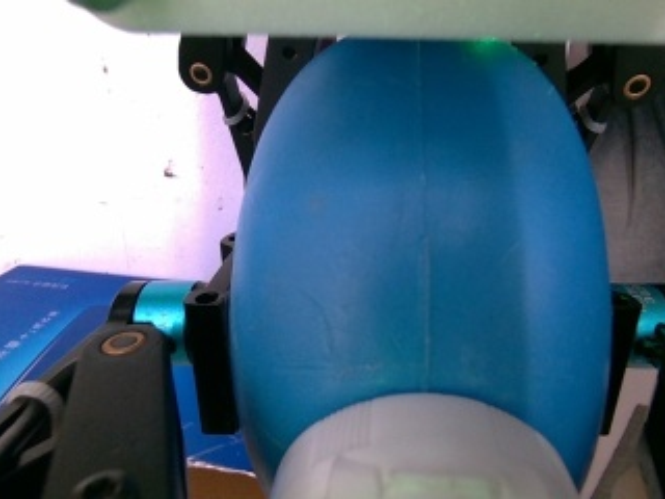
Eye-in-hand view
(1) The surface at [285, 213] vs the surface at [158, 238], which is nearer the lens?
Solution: the surface at [285, 213]
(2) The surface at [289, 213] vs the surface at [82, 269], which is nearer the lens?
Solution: the surface at [289, 213]
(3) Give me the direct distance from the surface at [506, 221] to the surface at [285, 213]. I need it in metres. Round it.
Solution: 0.03 metres
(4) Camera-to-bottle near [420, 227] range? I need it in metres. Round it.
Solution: 0.06 metres
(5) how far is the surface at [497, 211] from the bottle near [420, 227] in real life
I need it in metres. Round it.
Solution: 0.01 metres
